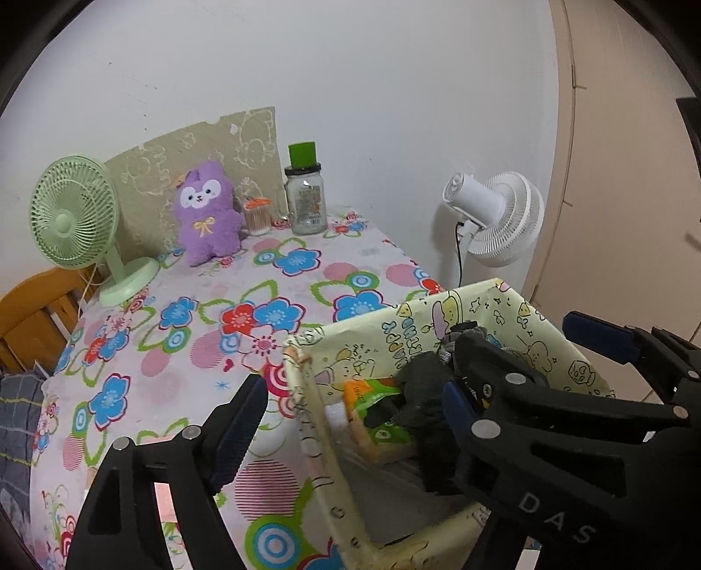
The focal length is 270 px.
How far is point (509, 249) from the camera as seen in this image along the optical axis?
22.99 inches

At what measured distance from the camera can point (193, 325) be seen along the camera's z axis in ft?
1.108

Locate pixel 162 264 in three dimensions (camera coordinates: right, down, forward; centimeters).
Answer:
(-44.0, -9.7, 50.3)

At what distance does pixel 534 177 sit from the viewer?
0.817m

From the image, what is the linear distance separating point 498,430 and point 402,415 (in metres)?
0.110

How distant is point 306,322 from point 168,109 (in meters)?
0.567

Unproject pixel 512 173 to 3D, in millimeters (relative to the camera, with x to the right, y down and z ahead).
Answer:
(443, -369, 587)

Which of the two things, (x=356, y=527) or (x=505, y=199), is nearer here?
(x=356, y=527)

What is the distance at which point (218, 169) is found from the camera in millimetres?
475

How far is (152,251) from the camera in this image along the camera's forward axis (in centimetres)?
53.3

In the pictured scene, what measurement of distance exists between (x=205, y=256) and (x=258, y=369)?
0.317m

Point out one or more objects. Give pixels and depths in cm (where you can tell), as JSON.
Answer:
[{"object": "fabric bin", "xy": [307, 395]}, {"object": "purple plush", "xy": [206, 215], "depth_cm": 44.6}, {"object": "tablecloth", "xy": [197, 316], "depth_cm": 35.3}]

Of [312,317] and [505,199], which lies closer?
[312,317]

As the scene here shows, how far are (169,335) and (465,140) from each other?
0.883m

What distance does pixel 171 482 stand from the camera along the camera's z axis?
0.049 meters

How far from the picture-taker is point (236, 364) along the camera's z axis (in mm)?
284

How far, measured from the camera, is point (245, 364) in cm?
28.3

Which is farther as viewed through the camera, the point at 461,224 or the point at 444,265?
the point at 444,265
